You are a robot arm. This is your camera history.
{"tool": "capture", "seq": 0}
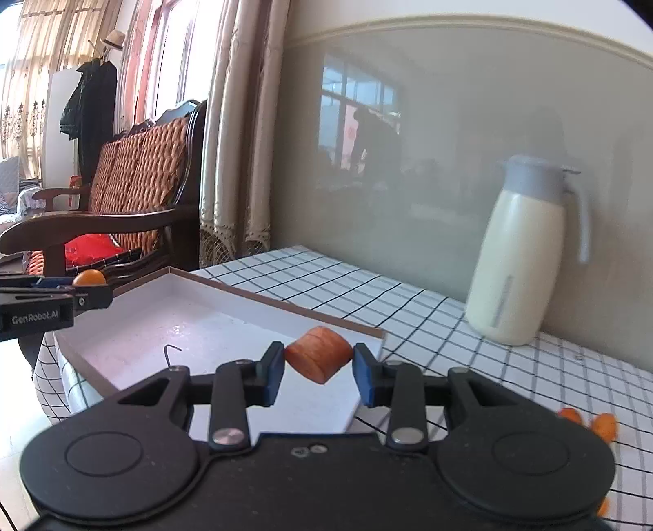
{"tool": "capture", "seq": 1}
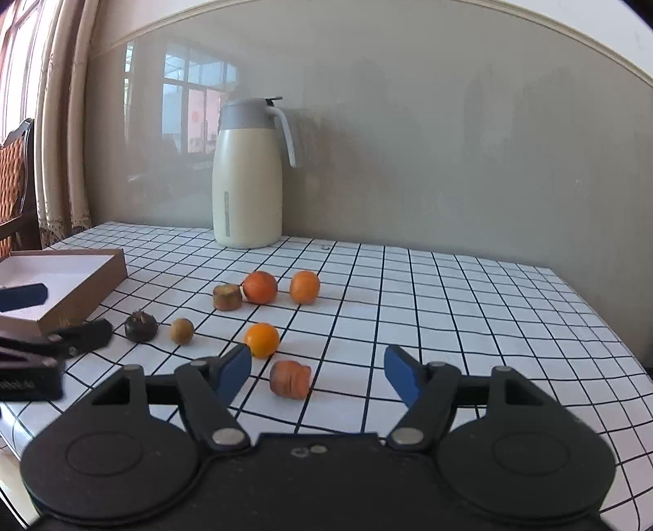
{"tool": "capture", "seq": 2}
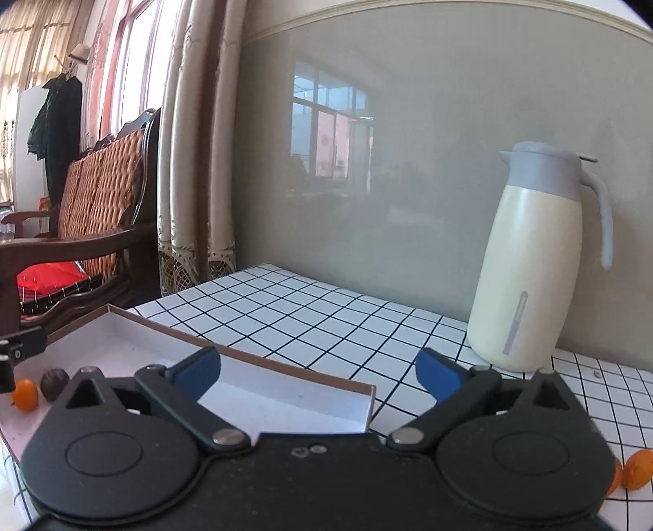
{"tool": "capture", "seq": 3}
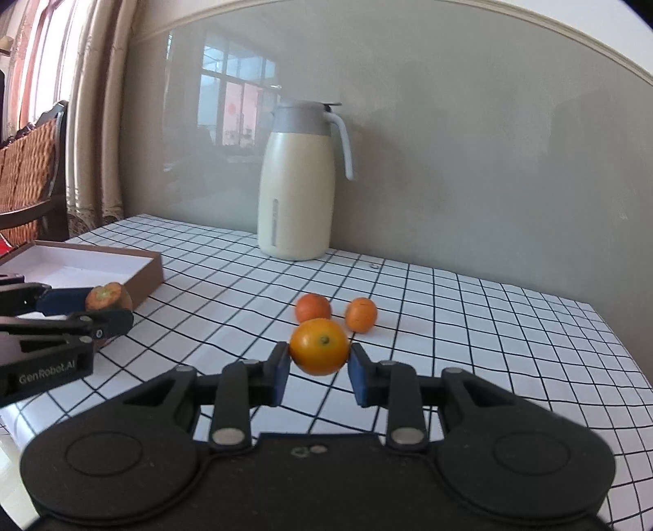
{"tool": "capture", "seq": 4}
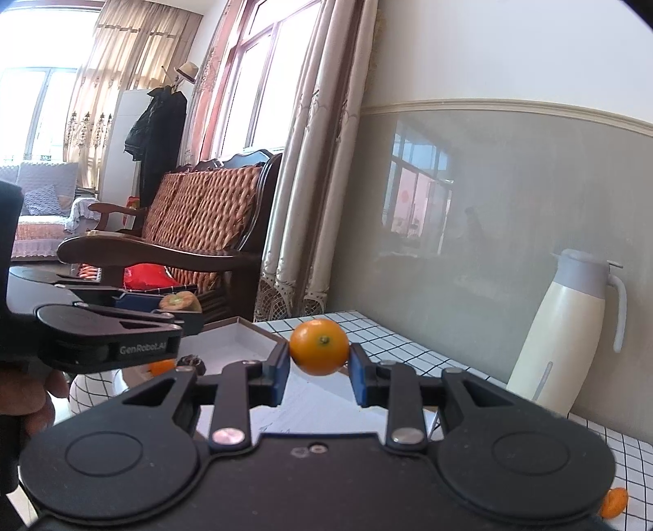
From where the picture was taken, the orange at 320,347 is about 0.133 m away.
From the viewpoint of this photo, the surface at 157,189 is 1.991 m away.
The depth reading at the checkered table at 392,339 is 0.633 m.
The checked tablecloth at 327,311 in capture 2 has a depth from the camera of 0.458 m.
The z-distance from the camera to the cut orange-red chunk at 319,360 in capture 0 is 0.123 m.
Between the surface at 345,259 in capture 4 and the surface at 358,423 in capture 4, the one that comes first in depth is the surface at 358,423 in capture 4.
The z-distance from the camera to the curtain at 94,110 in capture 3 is 0.577 m.
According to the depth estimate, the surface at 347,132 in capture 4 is 0.715 m from the camera.
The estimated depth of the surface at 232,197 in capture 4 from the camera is 1.000 m.
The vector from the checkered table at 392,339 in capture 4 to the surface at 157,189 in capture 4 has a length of 2.089 m.
